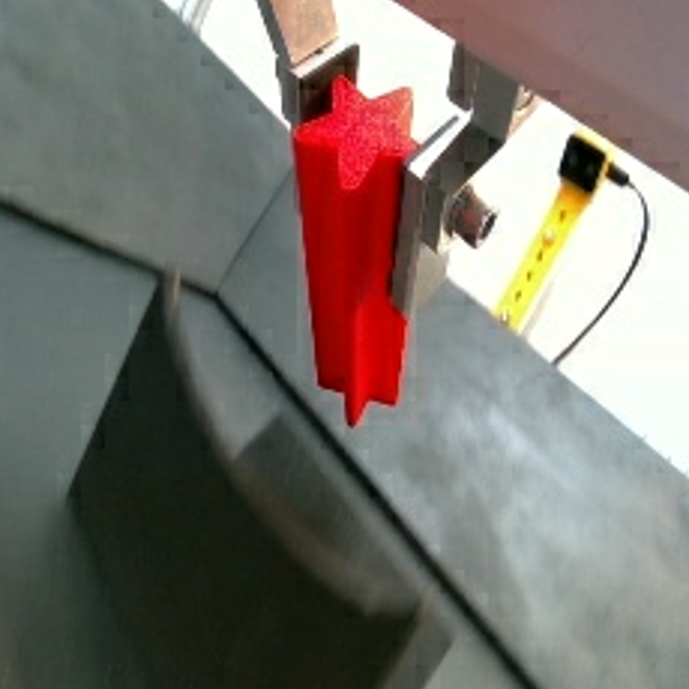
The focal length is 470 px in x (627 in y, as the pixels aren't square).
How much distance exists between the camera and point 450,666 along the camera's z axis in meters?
0.26

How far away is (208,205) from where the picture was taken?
18.27 inches

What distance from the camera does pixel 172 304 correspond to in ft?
0.53

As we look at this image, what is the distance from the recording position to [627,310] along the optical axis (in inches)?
22.86

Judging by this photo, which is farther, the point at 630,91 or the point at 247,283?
the point at 247,283

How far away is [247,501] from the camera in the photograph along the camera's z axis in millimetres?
133

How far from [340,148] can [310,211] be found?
14 mm

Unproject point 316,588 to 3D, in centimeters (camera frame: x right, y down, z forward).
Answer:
(-0.7, 4.6, 11.9)

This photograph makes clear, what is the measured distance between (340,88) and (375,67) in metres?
0.60

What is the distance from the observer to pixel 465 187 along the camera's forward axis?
10.8cm

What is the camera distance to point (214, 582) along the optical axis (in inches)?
5.33

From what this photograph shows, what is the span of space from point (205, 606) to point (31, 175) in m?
0.29

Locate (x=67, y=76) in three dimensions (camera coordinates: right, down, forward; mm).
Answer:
(-211, -153, 346)

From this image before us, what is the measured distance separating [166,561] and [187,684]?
0.03 meters

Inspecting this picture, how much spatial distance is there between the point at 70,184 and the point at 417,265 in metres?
0.33

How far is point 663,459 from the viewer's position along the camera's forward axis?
383 mm

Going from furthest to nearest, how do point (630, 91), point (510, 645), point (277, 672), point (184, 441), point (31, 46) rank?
point (31, 46)
point (510, 645)
point (184, 441)
point (277, 672)
point (630, 91)

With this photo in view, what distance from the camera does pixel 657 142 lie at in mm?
65

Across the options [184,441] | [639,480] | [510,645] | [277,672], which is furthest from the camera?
[639,480]

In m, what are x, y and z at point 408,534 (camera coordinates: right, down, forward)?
(0.046, 0.103, 0.341)

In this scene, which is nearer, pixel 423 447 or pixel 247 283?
pixel 423 447

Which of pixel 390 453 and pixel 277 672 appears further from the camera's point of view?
pixel 390 453

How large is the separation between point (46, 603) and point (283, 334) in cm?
30.8
